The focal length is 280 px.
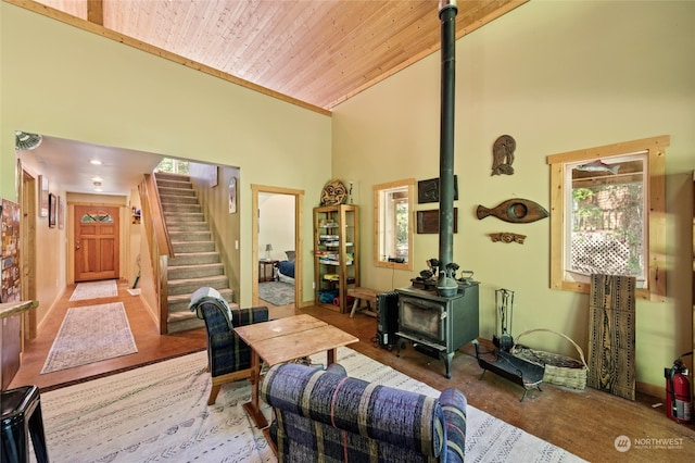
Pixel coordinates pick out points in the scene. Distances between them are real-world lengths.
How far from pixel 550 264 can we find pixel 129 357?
468 cm

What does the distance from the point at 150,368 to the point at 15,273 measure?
5.64 feet

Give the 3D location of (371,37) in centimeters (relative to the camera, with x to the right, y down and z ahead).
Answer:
(33, -264, 385)

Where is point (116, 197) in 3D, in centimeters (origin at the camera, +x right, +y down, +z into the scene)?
(-668, -99, 818)

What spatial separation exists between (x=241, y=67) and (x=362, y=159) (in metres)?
2.48

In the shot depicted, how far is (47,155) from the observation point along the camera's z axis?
3.78 metres

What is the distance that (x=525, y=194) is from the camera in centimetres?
314

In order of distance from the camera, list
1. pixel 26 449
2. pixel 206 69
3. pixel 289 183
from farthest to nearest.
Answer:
pixel 289 183
pixel 206 69
pixel 26 449

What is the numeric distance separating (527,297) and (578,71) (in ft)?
7.72

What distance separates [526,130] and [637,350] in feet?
7.64

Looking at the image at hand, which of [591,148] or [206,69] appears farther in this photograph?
[206,69]

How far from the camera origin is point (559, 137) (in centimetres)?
291

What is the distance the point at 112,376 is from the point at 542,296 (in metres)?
4.42

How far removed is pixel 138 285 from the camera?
674cm

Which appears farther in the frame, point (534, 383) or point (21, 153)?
point (21, 153)

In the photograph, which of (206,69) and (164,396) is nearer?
(164,396)

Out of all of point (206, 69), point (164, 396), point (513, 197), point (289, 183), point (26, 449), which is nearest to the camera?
point (26, 449)

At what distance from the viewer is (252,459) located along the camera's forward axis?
1.75 metres

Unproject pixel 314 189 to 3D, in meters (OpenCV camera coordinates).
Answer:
(-0.63, -0.80, 5.41)

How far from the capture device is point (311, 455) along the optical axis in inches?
41.6

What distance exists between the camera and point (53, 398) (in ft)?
7.77

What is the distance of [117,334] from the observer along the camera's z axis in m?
3.80

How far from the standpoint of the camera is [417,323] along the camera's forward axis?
308 cm
